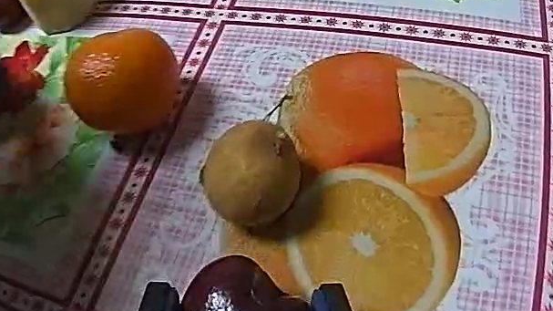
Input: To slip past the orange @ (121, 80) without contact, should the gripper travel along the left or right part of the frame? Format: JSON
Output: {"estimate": "right"}
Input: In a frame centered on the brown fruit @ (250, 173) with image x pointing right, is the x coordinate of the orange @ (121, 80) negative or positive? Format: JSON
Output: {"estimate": "negative"}
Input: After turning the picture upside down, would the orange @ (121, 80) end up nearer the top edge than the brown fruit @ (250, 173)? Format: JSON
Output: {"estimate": "no"}
